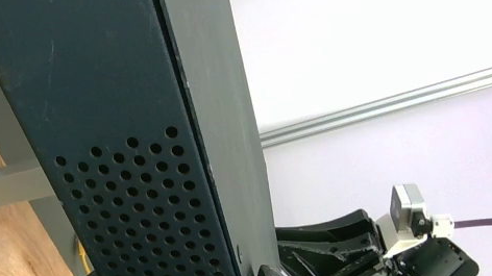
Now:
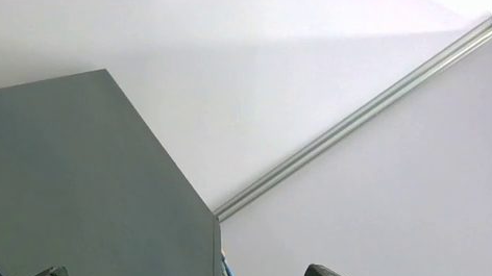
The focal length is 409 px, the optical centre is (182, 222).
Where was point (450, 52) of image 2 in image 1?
out of view
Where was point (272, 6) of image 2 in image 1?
out of view
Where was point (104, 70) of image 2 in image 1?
out of view
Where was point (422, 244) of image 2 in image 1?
hidden
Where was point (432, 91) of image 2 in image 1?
out of view
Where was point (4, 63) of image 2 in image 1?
out of view
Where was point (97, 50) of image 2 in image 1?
out of view
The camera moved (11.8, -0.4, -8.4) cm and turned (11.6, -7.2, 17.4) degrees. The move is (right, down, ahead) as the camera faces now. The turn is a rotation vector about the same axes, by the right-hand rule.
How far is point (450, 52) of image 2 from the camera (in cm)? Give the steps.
In image 1: out of view, so can't triangulate
Depth by eye ≈ 88.9 cm
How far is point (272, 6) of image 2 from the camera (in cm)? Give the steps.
In image 1: out of view, so can't triangulate
Depth by eye ≈ 61.3 cm
